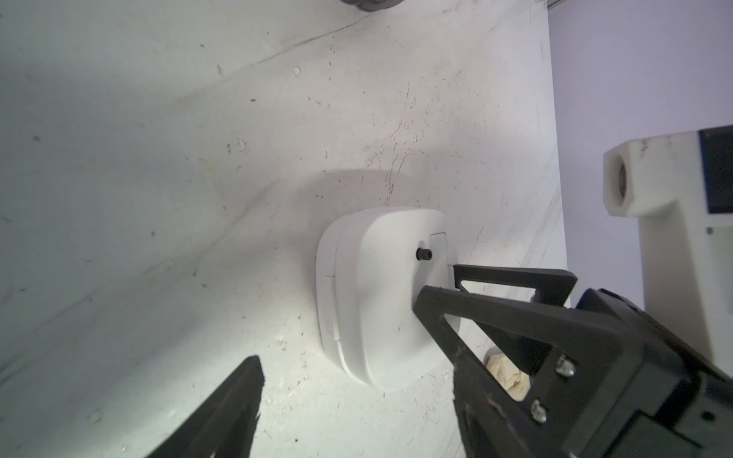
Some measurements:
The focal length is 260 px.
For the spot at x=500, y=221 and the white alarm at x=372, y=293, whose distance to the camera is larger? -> spot at x=500, y=221
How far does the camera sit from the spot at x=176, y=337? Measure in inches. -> 4.2
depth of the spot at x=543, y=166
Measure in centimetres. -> 42.6
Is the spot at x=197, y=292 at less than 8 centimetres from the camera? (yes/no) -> no
